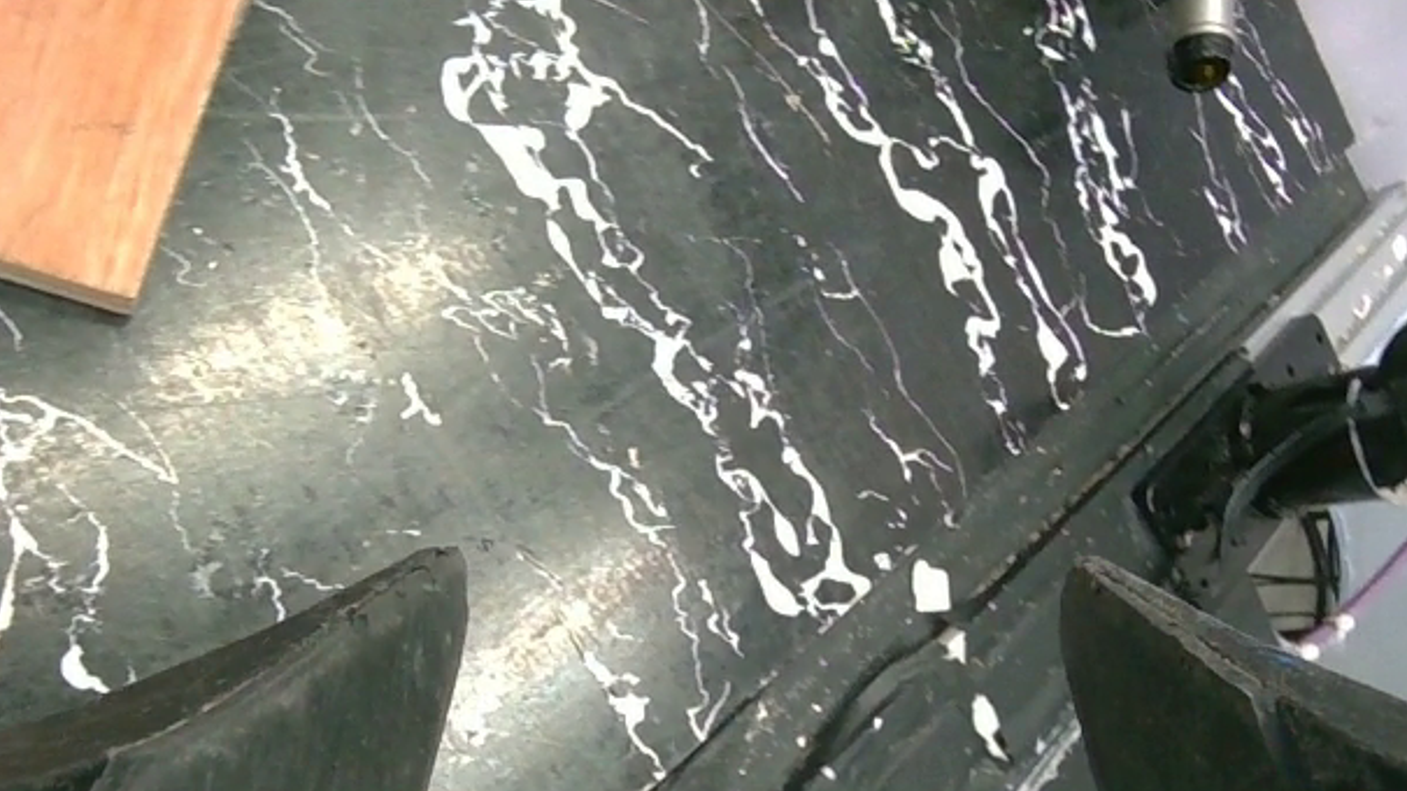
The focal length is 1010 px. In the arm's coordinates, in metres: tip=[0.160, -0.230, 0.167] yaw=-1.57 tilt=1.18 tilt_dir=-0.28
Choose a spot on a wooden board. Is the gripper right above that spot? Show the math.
Wooden board: at (22, 12)
Where the gripper would land: (445, 624)
Gap right in the image ≈ -0.113 m
Gap up in the image ≈ 0.134 m
Image right, in the arm's axes = (cos(yaw), sin(yaw)) = (cos(-1.57), sin(-1.57)) = (0.001, -1.000)
Image up, in the arm's axes = (-sin(yaw), cos(yaw)) = (1.000, 0.001)
Move = gap right × image right + gap up × image up = -0.113 × (0.001, -1.000) + 0.134 × (1.000, 0.001) = (0.134, 0.113) m
Goal = tip + move = (0.160, -0.230) + (0.134, 0.113) = (0.294, -0.117) m
Length of the move = √(0.134² + 0.113²) = 0.175 m
Lined up (within 0.02 m)? 0.175 ≥ 0.02, so no
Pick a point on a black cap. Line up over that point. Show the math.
Black cap: at (1201, 54)
Where the gripper would land: (445, 624)
Gap right in the image ≈ 0.287 m
Gap up in the image ≈ 0.252 m
Image right, in the arm's axes = (cos(yaw), sin(yaw)) = (cos(-1.57), sin(-1.57)) = (0.001, -1.000)
Image up, in the arm's axes = (-sin(yaw), cos(yaw)) = (1.000, 0.001)
Move = gap right × image right + gap up × image up = 0.287 × (0.001, -1.000) + 0.252 × (1.000, 0.001) = (0.252, -0.287) m
Goal = tip + move = (0.160, -0.230) + (0.252, -0.287) = (0.412, -0.517) m
Length of the move = √(0.252² + (-0.287)²) = 0.382 m
Already lined up (within 0.02 m)? 0.382 ≥ 0.02, so no
